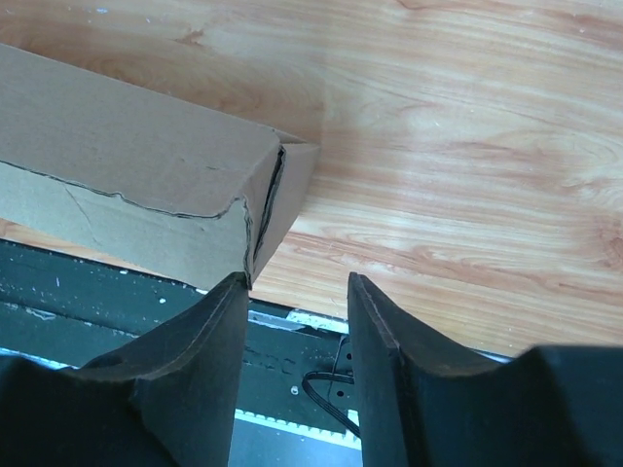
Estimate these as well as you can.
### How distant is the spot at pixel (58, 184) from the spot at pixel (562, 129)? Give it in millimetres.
The distance is about 317 millimetres.

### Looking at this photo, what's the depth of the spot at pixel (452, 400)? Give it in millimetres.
48 millimetres from the camera.

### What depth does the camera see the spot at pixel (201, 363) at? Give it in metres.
0.08 metres from the camera.

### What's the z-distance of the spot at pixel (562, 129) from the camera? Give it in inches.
That's 12 inches.

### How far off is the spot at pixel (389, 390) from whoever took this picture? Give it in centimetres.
About 8 centimetres from the camera.

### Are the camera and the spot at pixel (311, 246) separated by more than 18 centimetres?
Yes

